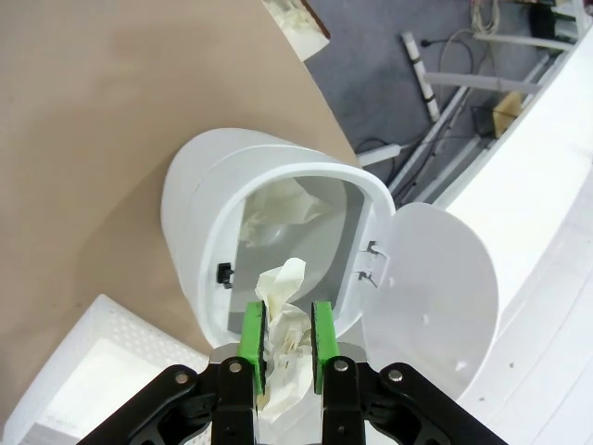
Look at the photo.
From this vantage point, how far off is the crumpled paper wad near (283,324)? Roughly is fine. Don't use digits. fourteen centimetres
Based on this photo, what's the distance between the crumpled paper wad near (283,324) and the white bin near (208,233)? Roughly is fine. Don't use digits. six centimetres
Which object, the spot at (432,33) or the white bin near (208,233), has more distance to the camera? the spot at (432,33)
Between the spot at (381,72) and the spot at (198,217), what's the distance? Roughly is fine. Don't use digits. one hundred forty-six centimetres
The spot at (432,33) and the spot at (375,146): distance? Roughly is fine. Don't use digits. seventy centimetres
Between the spot at (198,217) and the spot at (375,146), how much farther out is the latter? Roughly is fine. Don't use digits. one hundred thirty-four centimetres
How far away does the spot at (455,101) sit from the point where this was shot? Roughly is fine. Don't use digits. one hundred sixty-five centimetres
how far is the spot at (455,101) from the spot at (481,100) in real life
Roughly is fine. Don't use digits. thirty-one centimetres
